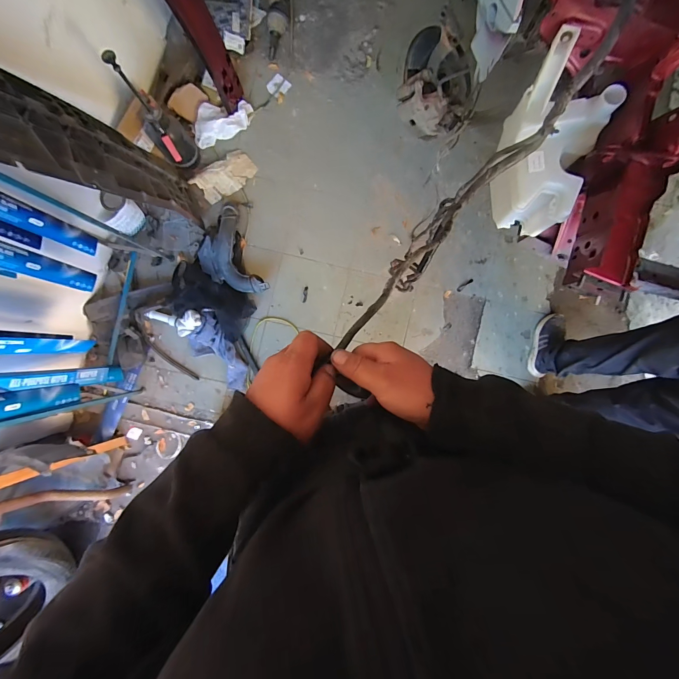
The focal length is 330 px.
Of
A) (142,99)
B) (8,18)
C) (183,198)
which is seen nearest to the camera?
(8,18)

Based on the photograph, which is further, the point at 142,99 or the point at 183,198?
the point at 183,198

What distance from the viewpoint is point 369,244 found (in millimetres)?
1458

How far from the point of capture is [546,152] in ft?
2.067

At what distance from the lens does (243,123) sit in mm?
1426

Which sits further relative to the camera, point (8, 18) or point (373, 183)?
point (373, 183)

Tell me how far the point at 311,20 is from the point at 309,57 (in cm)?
16.3

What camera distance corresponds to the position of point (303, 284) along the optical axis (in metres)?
1.443

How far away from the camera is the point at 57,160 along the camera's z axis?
0.823m

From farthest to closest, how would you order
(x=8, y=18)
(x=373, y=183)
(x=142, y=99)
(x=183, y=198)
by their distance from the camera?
(x=373, y=183) → (x=183, y=198) → (x=142, y=99) → (x=8, y=18)

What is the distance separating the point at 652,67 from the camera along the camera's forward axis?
550 millimetres

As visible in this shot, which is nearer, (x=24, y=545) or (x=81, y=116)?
(x=81, y=116)

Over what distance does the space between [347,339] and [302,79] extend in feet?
5.135

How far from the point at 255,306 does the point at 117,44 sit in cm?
104.4

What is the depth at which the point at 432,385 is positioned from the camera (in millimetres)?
321

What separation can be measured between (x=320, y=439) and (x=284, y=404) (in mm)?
72

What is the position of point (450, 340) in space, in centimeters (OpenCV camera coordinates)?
(48.4, 0.3, 144.7)

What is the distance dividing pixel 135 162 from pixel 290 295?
70.4 centimetres

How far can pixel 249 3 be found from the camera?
144.3 centimetres

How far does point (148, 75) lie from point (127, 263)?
787 millimetres

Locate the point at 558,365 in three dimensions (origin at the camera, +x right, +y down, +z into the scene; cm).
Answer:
(83.3, 9.8, 126.2)

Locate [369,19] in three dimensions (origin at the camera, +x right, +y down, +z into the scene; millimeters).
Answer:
(131, -1405, 1453)

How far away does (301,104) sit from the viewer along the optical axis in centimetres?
146.1
